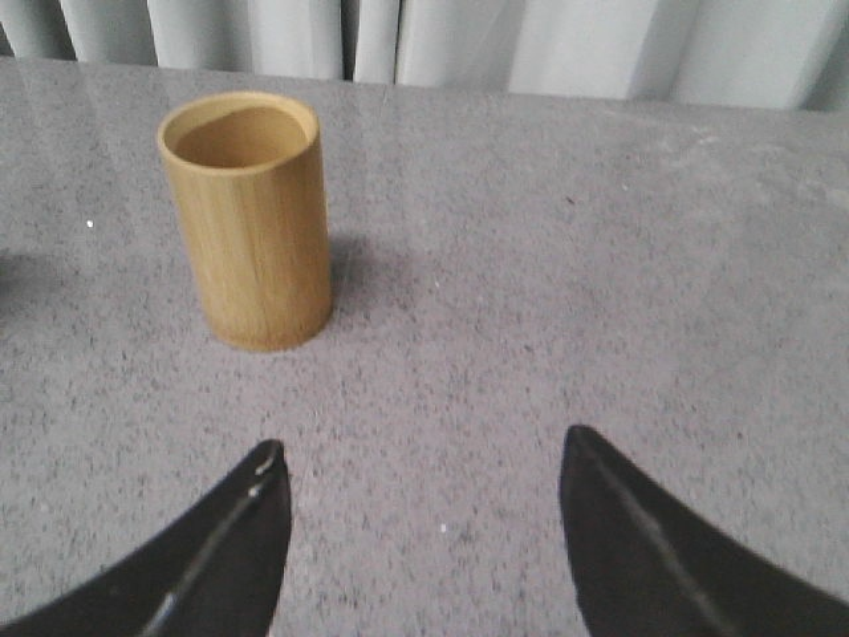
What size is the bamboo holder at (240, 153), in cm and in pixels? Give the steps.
Real span ≈ 14.4 cm
Edges: (235, 93), (256, 349)
Span in the image = √((256 − 235)² + (349 − 93)²) = 257 px
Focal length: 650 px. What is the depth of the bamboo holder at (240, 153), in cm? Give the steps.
Distance from the camera = focal length × real span / span in the image = 650 × 14.4 / 257 = 36.4 cm
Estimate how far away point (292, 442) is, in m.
0.35
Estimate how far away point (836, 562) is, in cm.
31.4
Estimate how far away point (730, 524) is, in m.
0.33
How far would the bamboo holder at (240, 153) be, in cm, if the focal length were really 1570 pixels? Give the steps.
Distance from the camera = focal length × real span / span in the image = 1570 × 14.4 / 257 = 88.0 cm
